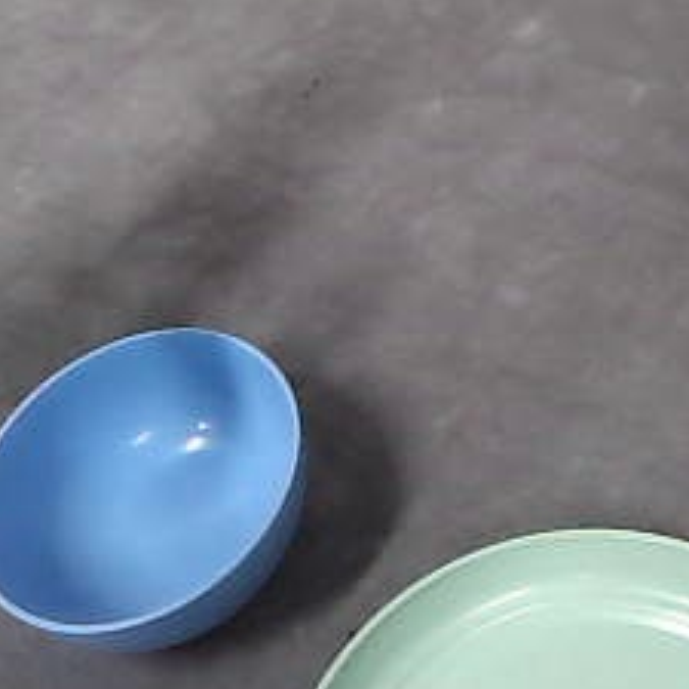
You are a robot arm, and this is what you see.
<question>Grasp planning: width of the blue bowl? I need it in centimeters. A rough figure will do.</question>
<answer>13 cm</answer>
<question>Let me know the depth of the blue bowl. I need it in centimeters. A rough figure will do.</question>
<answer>57 cm</answer>
